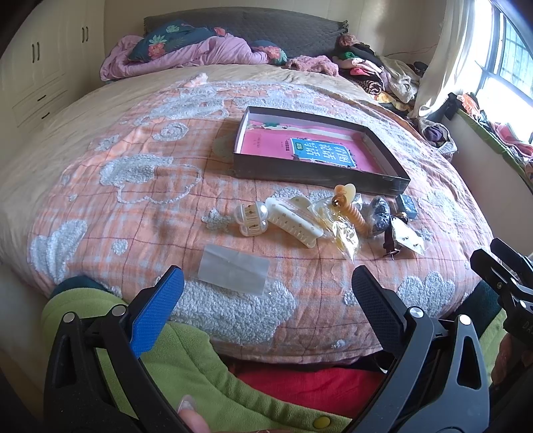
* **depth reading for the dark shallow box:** 29.2 cm
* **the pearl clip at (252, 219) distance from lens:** 22.2 cm
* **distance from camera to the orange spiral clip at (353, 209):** 24.6 cm
